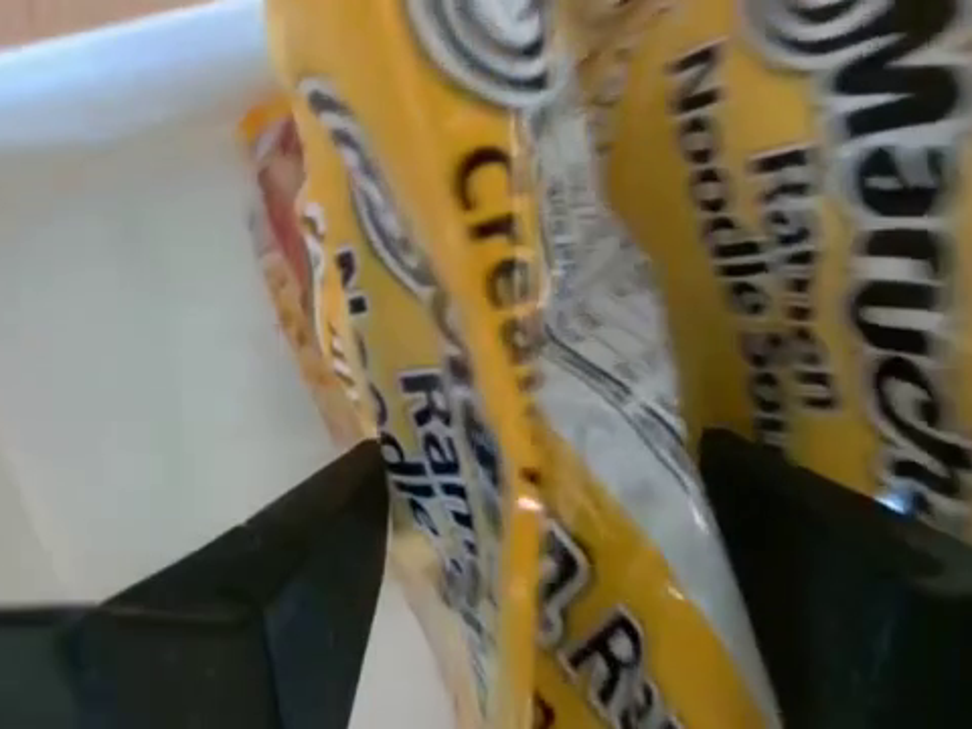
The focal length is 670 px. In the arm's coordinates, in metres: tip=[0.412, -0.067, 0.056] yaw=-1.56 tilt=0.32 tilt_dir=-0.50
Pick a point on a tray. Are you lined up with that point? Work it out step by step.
Tray: pixel (49, 304)
Going straight down, the gripper lands at: (536, 477)
Gap right in the image ~ -0.099 m
Gap up in the image ~ 0.029 m
Image right, in the arm's axes = (cos(yaw), sin(yaw)) = (cos(-1.56), sin(-1.56)) = (0.011, -1.000)
Image up, in the arm's axes = (-sin(yaw), cos(yaw)) = (1.000, 0.011)
Move = gap right * image right + gap up * image up = -0.099 * (0.011, -1.000) + 0.029 * (1.000, 0.011) = (0.028, 0.099) m
Goal = tip + move = (0.412, -0.067) + (0.028, 0.099) = (0.440, 0.032) m
Distance to move = sqrt(0.028**2 + 0.099**2) = 0.103 m
Lined up (within 0.02 m)? 0.103 >= 0.02, so no
